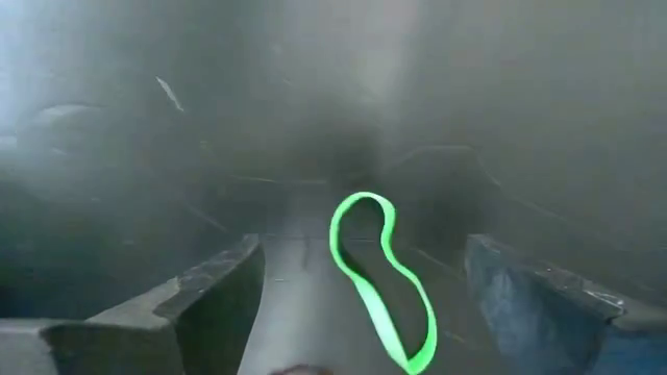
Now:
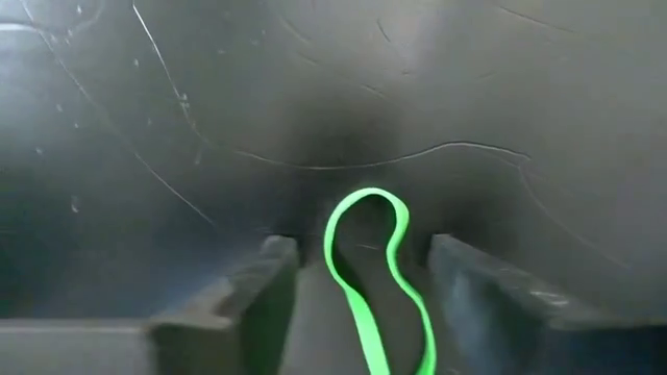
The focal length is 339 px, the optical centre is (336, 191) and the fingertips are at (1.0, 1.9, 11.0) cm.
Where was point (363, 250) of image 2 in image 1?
[362, 243]
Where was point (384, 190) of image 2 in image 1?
[372, 192]
